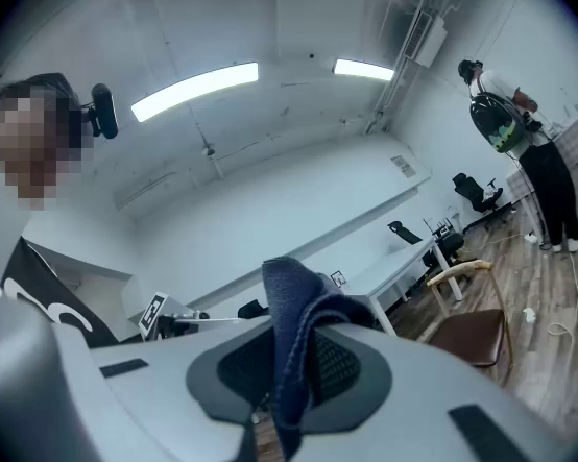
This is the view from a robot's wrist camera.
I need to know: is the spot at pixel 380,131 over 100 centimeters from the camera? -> yes
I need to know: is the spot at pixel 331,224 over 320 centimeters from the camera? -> no
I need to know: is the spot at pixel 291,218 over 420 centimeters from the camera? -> no
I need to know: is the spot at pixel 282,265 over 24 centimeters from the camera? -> no
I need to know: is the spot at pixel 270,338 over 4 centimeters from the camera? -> yes
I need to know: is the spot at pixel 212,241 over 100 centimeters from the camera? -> yes
